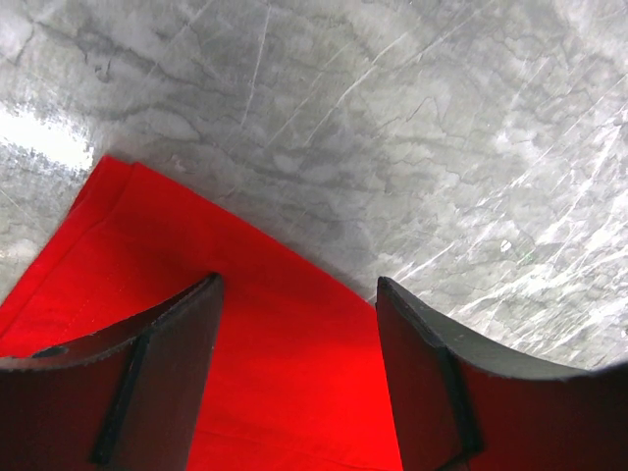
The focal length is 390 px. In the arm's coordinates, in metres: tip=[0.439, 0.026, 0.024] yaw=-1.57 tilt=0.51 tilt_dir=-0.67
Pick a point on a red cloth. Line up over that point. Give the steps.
Red cloth: pixel (295, 401)
Spot straight below the gripper: (290, 270)
Gap right in the image ≈ 0.003 m
Gap up in the image ≈ -0.083 m
Image right, in the arm's axes = (cos(yaw), sin(yaw)) = (cos(-1.57), sin(-1.57)) = (0.001, -1.000)
Image up, in the arm's axes = (-sin(yaw), cos(yaw)) = (1.000, 0.001)
Move = gap right · image right + gap up · image up = 0.003 · (0.001, -1.000) + (-0.083) · (1.000, 0.001) = (-0.083, -0.003) m
Goal = tip + move = (0.439, 0.026) + (-0.083, -0.003) = (0.356, 0.023) m
Distance to move = √((-0.083)² + (-0.003)²) = 0.083 m
Lined up to begin with (within 0.02 m)? 0.083 ≥ 0.02, so no
